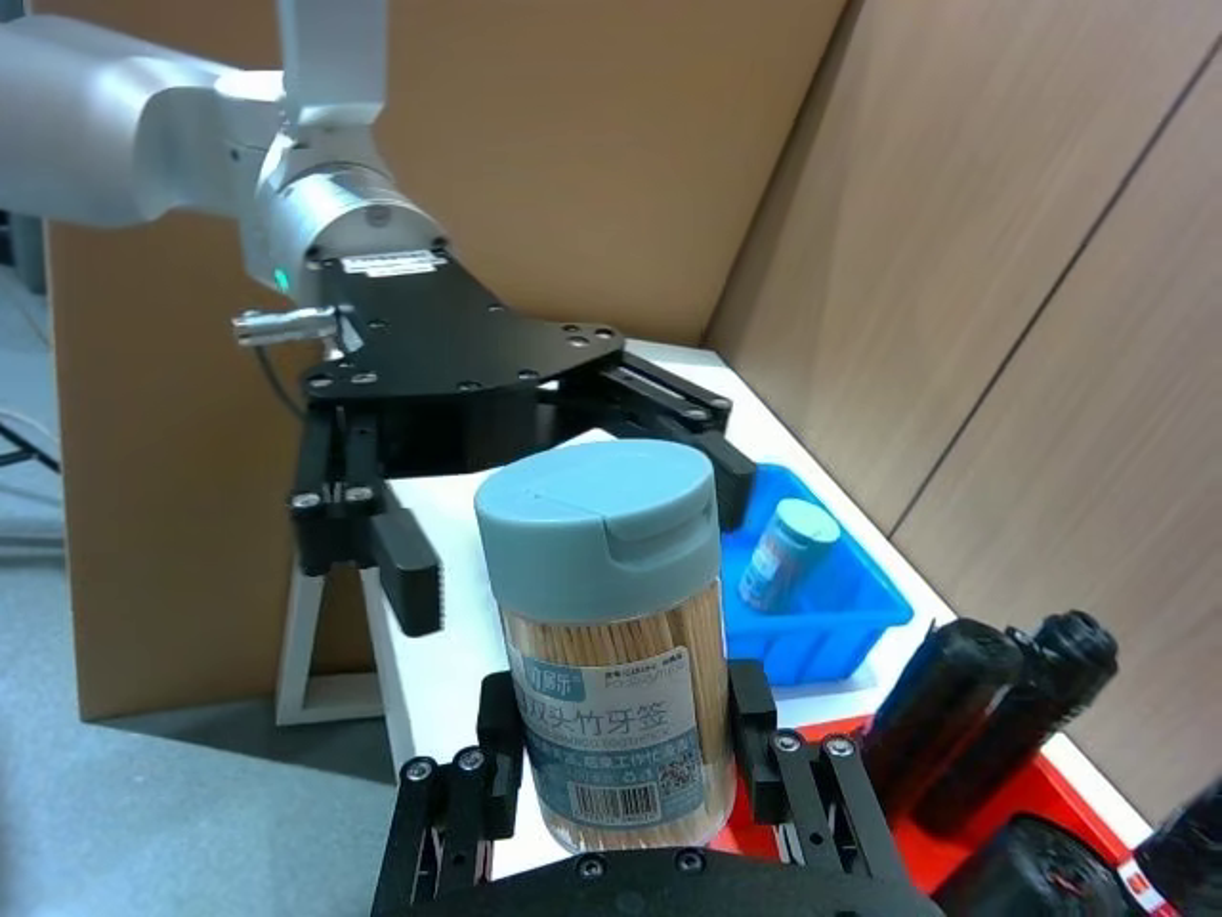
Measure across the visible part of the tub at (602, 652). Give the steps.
Actual span ~ 4.0 cm
Edge pixels: (506, 652), (723, 638)
Span in the image = sqrt((723 - 506)**2 + (652 - 638)**2) = 217 px
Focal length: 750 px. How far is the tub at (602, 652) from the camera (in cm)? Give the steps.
Depth = focal length * actual span / span in the image = 750 * 4.0 / 217 = 13.8 cm
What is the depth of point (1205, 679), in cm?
50.1
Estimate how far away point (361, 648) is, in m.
1.062
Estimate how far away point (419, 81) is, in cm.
70.0
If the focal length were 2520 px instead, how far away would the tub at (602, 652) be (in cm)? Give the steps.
Depth = focal length * actual span / span in the image = 2520 * 4.0 / 217 = 46.5 cm
